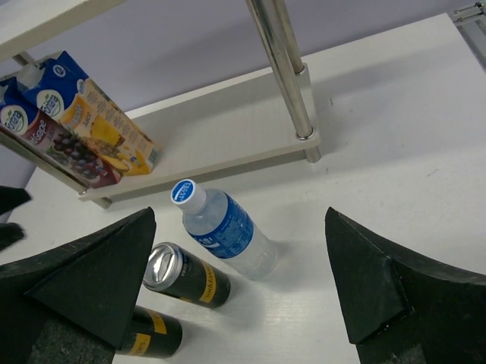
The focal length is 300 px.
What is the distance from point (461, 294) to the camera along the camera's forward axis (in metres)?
0.051

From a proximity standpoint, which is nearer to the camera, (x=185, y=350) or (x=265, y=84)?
(x=185, y=350)

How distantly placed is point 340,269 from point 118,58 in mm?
754

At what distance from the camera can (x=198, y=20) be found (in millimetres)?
622

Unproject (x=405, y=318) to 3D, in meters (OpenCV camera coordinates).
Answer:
(0.037, 0.033, 0.070)

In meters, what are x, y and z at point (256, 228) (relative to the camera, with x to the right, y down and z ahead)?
(0.009, 0.063, 0.389)

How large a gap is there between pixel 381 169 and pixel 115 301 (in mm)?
433

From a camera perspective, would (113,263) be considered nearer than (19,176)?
Yes

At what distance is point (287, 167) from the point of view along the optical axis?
0.525 m

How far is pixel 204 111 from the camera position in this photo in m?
0.596

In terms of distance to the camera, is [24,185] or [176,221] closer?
[176,221]

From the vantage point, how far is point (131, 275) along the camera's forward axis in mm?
121

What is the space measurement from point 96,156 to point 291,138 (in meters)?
0.347

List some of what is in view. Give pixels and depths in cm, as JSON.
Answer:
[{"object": "bottle", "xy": [225, 231], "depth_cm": 32.5}, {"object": "silver shelf leg", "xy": [281, 69], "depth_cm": 36.3}]

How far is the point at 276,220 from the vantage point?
47.6 centimetres

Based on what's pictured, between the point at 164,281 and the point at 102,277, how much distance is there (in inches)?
9.57

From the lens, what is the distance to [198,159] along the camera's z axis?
52.4cm

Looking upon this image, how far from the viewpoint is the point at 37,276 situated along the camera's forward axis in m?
0.070
